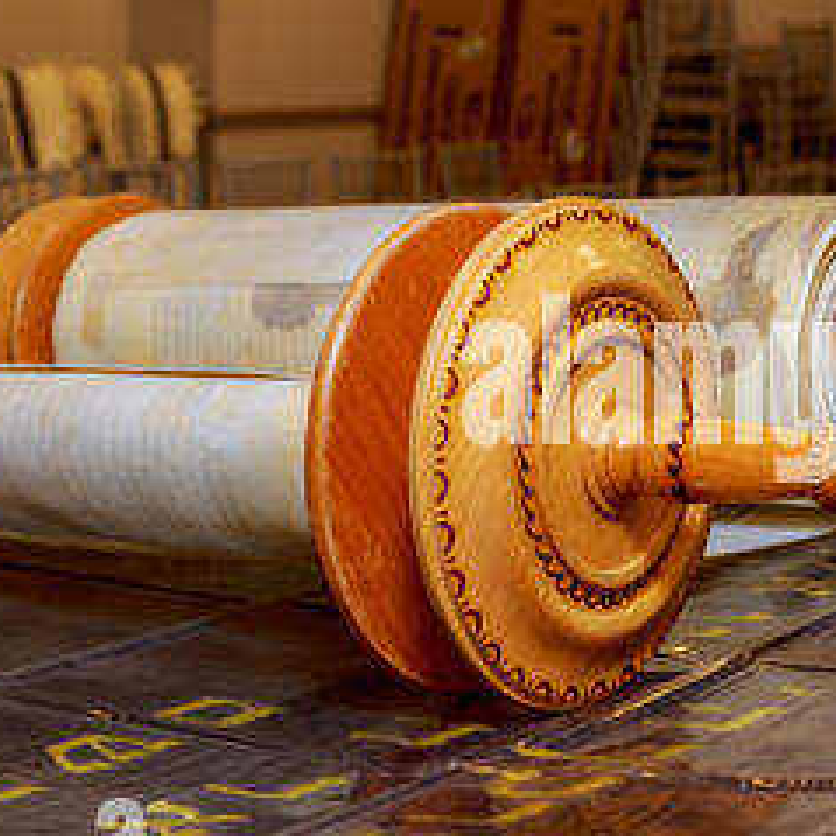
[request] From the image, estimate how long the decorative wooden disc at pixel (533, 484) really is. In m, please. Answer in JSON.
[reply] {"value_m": 0.180}
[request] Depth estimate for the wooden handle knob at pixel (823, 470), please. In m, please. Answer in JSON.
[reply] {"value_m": 0.999}
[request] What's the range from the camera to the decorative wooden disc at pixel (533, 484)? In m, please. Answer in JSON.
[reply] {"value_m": 0.988}
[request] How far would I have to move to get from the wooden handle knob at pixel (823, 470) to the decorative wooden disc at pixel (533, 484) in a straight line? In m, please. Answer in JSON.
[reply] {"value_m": 0.104}
